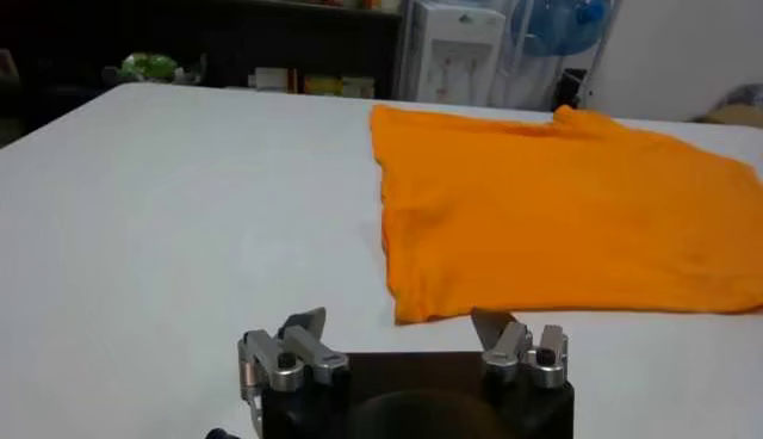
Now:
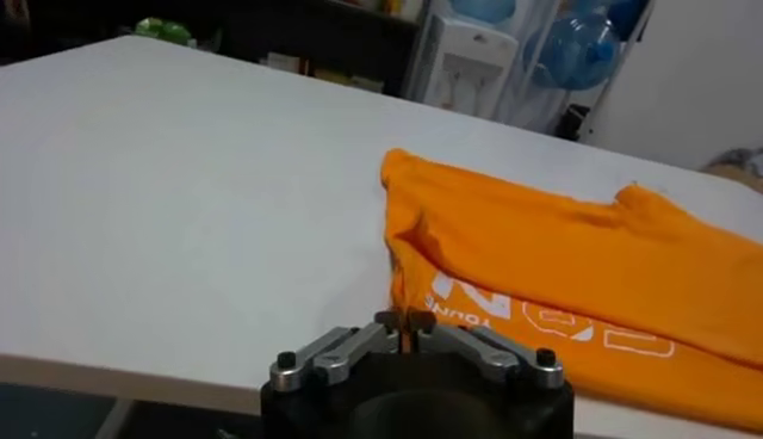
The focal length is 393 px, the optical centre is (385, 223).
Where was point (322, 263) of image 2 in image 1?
[361, 297]
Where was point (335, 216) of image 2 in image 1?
[363, 243]
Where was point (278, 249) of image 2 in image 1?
[315, 291]
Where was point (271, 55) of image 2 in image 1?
[258, 70]
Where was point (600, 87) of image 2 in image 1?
[594, 48]
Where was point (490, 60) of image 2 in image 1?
[478, 39]
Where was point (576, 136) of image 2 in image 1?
[576, 100]
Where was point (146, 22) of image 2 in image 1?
[130, 58]
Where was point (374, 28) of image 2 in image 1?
[357, 25]
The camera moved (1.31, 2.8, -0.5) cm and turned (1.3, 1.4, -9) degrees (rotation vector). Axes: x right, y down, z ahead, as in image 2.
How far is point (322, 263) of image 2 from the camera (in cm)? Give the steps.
In image 1: (361, 297)
Lens distortion: small
With the camera's turn undone = (361, 297) rotated by (-1.3, -1.4, 9) degrees = (339, 301)
Parallax in y = 301 - 263 = 38 px
Pixels from centre = 301 - 223 = 78 px
Depth = (focal length * move down - pixels from centre * move ahead) / parallax = (393 * 2.8 - 78 * (-0.5)) / 38 = (1100.4 - (-39)) / 38 = 1139.4 / 38 = 30.0 cm
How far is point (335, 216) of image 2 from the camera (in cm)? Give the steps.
In image 1: (363, 243)
Lens distortion: small
With the camera's turn undone = (363, 243) rotated by (-1.3, -1.4, 9) degrees = (350, 248)
Parallax in y = 248 - 216 = 32 px
Pixels from centre = 248 - 223 = 25 px
Depth = (focal length * move down - pixels from centre * move ahead) / parallax = (393 * 2.8 - 25 * (-0.5)) / 32 = (1100.4 - (-12.5)) / 32 = 1112.9 / 32 = 34.8 cm
